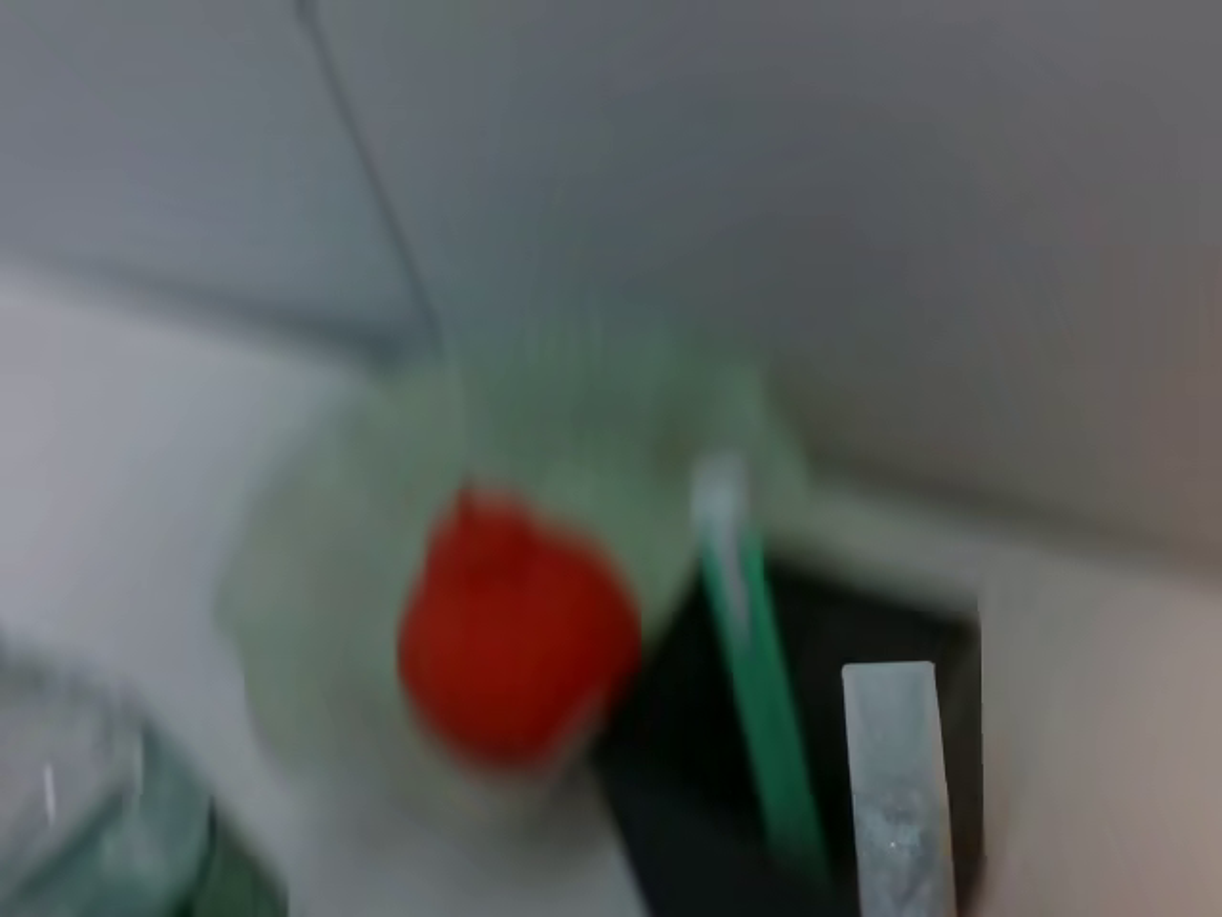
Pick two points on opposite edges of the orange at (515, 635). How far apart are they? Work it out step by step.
Actual span ≈ 8.1 cm
Edges: (452, 752), (570, 534)
Apparent span = √((570 - 452)² + (752 - 534)²) = 248 px
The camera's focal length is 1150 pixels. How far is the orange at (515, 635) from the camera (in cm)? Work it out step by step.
Distance = focal length · actual span / apparent span = 1150 · 8.1 / 248 = 37.6 cm
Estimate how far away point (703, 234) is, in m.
0.441
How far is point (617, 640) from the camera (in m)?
0.387
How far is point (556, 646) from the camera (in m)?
0.370
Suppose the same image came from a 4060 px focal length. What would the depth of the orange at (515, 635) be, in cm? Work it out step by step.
Distance = focal length · actual span / apparent span = 4060 · 8.1 / 248 = 132.6 cm
